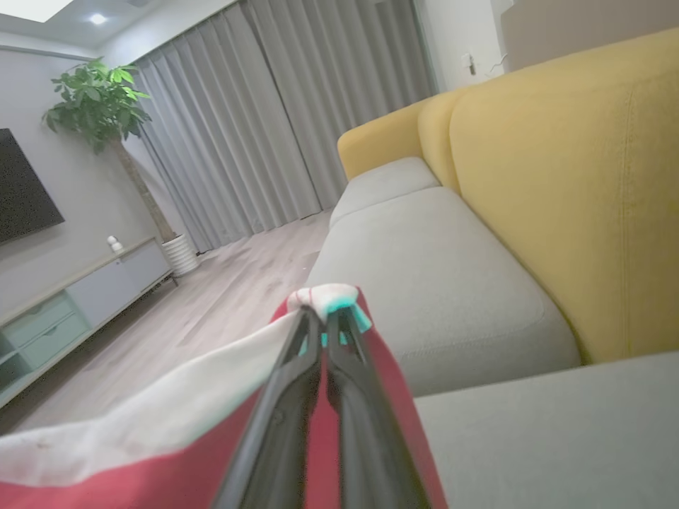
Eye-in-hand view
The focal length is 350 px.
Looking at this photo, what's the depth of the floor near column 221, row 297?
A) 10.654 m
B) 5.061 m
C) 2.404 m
C
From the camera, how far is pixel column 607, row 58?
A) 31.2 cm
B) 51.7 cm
B
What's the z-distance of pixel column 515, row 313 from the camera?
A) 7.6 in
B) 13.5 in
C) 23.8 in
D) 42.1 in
C
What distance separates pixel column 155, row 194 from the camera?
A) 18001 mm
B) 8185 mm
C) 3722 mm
C
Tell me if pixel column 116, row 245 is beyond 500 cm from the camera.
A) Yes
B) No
B
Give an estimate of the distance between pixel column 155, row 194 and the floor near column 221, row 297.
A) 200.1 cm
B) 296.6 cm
A
